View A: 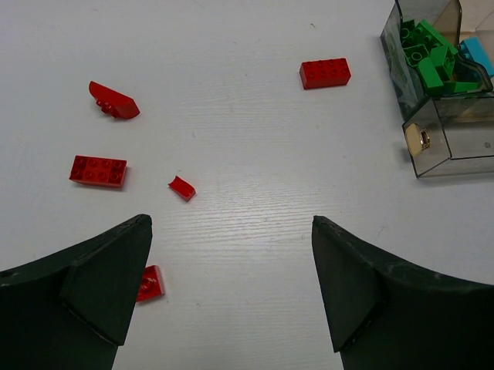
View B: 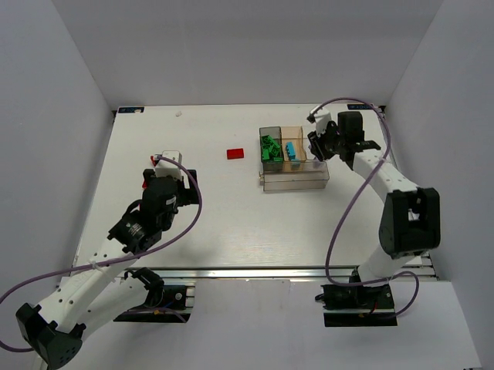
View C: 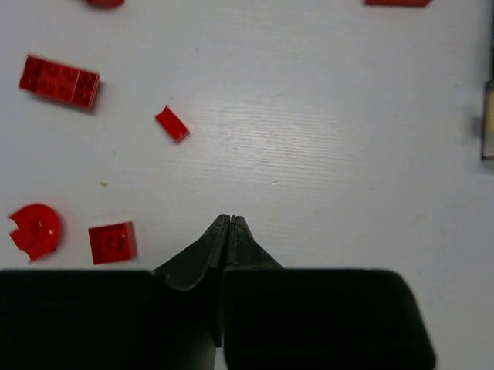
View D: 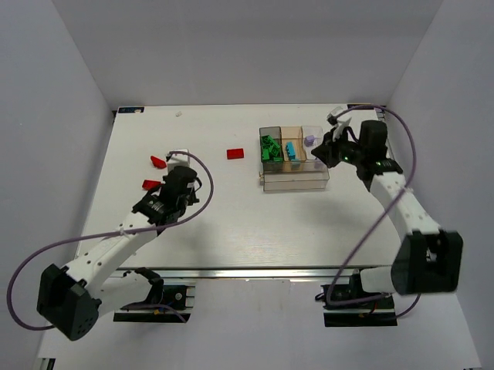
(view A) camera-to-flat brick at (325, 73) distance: 41 cm.
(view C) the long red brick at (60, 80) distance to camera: 26 cm.
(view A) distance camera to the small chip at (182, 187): 37 cm.
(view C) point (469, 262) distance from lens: 29 cm.
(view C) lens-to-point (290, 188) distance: 29 cm.
